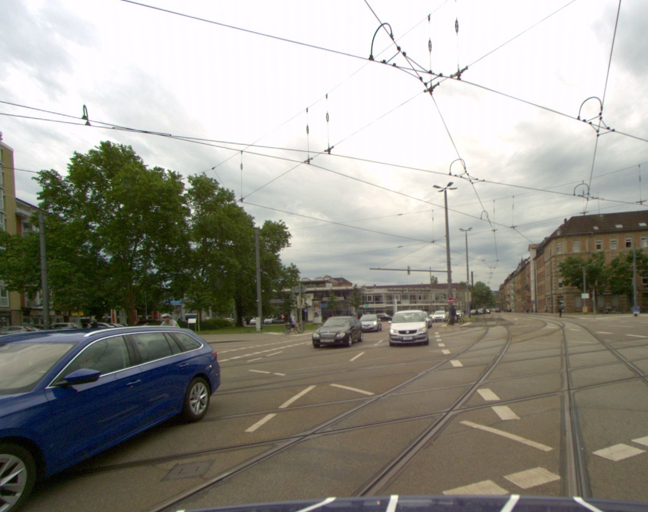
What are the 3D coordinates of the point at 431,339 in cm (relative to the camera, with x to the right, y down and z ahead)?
(570, 434, 1776)

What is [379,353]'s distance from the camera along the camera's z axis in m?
13.7

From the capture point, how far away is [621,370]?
7.03 m

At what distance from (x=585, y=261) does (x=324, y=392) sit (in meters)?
63.6

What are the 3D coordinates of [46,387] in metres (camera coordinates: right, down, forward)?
(-2.55, 1.28, 3.79)

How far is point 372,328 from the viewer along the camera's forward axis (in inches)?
1098

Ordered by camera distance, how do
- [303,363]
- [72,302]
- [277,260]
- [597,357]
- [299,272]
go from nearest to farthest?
[597,357] → [303,363] → [72,302] → [277,260] → [299,272]

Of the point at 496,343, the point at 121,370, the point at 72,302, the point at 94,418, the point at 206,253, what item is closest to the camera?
the point at 94,418

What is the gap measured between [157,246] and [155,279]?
23.2ft

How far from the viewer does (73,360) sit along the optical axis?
4117mm

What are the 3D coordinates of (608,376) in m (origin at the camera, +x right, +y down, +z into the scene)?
(6.21, 2.56, 6.45)

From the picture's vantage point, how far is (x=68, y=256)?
131 ft

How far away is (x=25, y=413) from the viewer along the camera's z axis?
3478mm

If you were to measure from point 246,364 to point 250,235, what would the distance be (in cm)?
4205

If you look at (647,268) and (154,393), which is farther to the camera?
(647,268)

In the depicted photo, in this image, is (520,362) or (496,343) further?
(496,343)

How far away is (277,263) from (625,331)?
44.1 metres

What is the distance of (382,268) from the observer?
36701mm

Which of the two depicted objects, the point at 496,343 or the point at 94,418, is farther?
the point at 496,343

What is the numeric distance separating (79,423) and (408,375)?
654 centimetres

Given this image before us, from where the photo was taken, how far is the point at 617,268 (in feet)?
178

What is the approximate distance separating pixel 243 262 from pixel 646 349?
4386cm

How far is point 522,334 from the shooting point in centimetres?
1701
